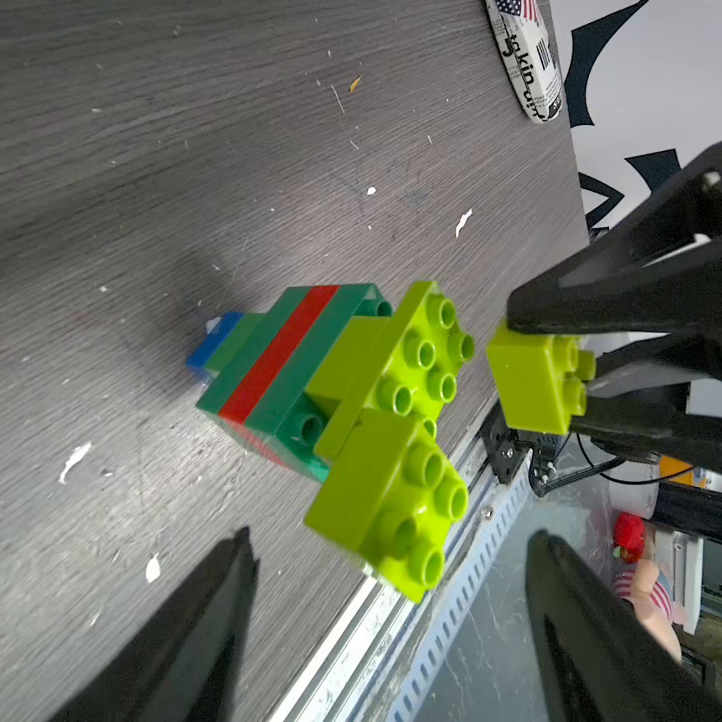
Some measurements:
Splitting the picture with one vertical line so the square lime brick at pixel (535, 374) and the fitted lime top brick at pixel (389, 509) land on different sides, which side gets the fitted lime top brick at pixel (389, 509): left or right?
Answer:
left
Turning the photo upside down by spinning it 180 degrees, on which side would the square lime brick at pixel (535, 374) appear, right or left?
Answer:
left
